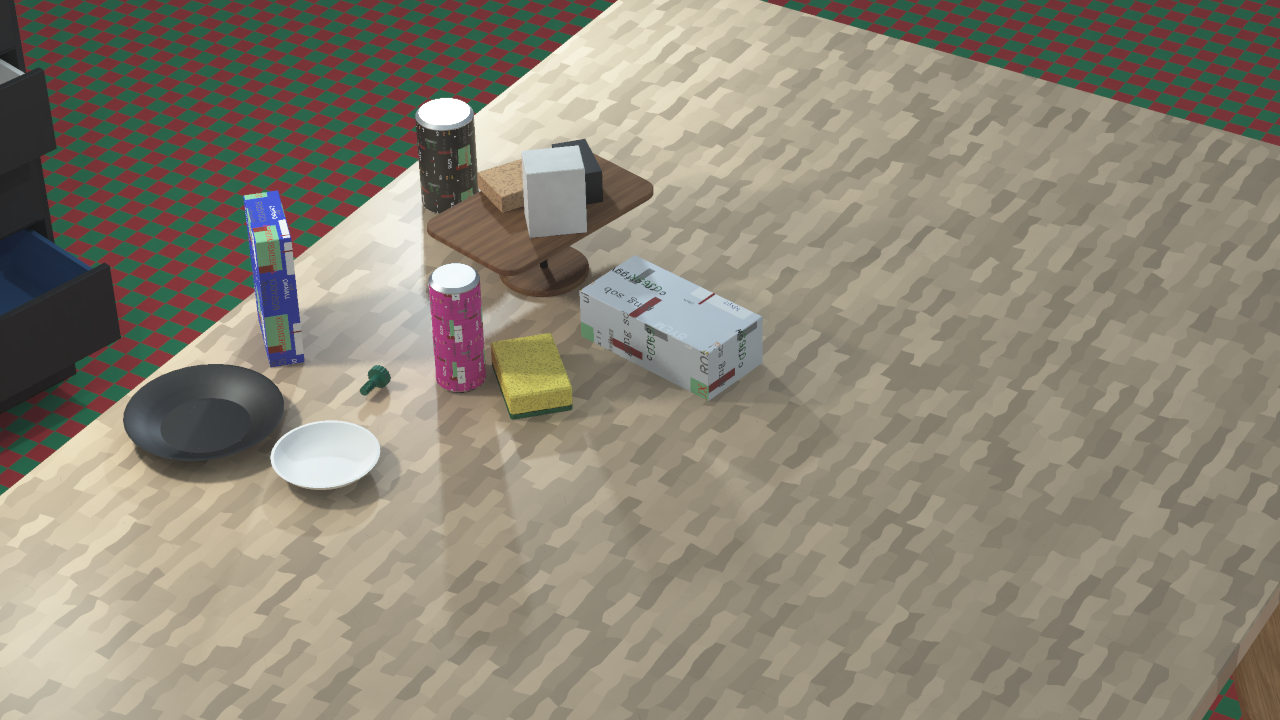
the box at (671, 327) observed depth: 304 cm
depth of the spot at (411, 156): 500 cm
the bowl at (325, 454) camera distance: 297 cm
